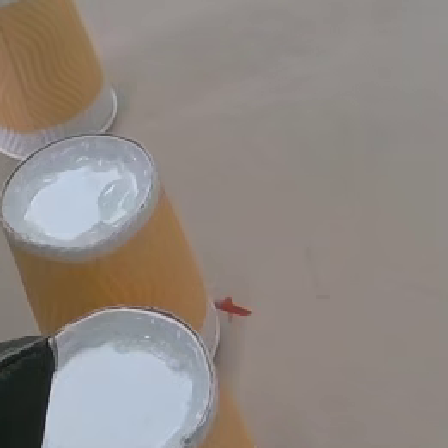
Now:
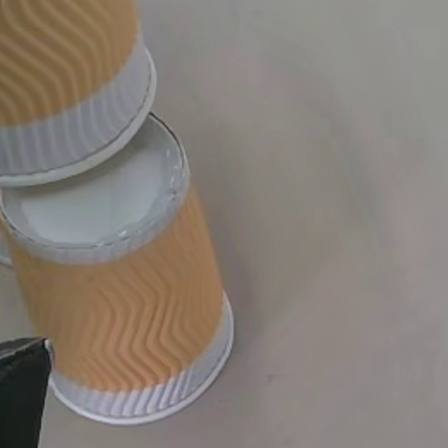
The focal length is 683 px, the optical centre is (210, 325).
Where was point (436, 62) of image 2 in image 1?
out of view
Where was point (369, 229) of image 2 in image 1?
out of view
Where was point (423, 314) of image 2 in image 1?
out of view
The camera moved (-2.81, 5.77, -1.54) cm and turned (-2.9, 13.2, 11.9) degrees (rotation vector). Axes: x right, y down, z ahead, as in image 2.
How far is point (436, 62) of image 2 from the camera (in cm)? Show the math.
Same point in image 1: out of view, so can't triangulate
Depth ≈ 31.7 cm
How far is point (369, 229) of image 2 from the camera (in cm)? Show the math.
Same point in image 1: out of view, so can't triangulate
Depth ≈ 26.8 cm
